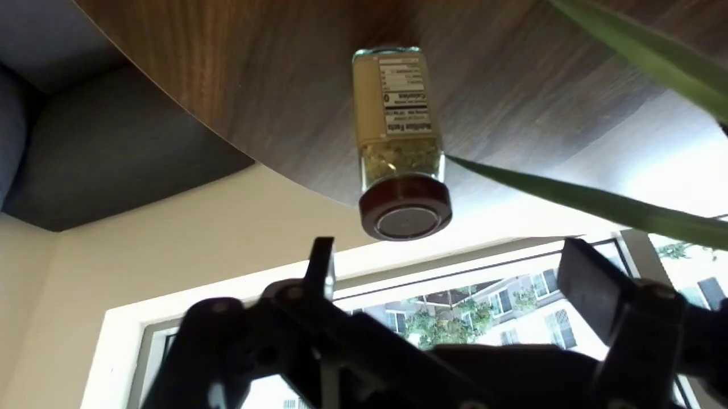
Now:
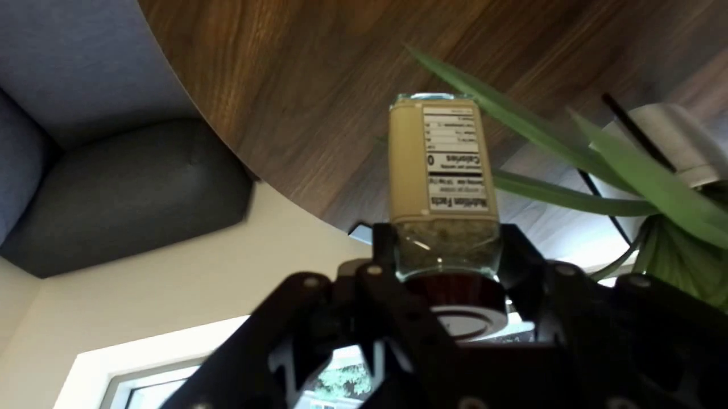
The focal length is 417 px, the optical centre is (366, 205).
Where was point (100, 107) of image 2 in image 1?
[74, 42]
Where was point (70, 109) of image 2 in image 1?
[41, 48]
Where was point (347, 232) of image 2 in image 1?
hidden
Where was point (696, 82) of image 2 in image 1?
out of view
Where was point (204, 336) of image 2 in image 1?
[229, 289]
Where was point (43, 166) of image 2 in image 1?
[27, 117]
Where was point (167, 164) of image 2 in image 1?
[162, 108]
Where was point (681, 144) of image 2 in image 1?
out of view
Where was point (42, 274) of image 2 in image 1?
[56, 228]
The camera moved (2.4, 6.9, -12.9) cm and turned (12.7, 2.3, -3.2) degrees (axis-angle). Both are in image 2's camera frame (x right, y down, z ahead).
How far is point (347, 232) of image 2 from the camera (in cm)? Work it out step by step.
In image 1: hidden, so can't triangulate
Estimated depth ≈ 52.3 cm
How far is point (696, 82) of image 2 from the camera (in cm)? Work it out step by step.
In image 1: out of view, so can't triangulate
Estimated depth ≈ 40.0 cm
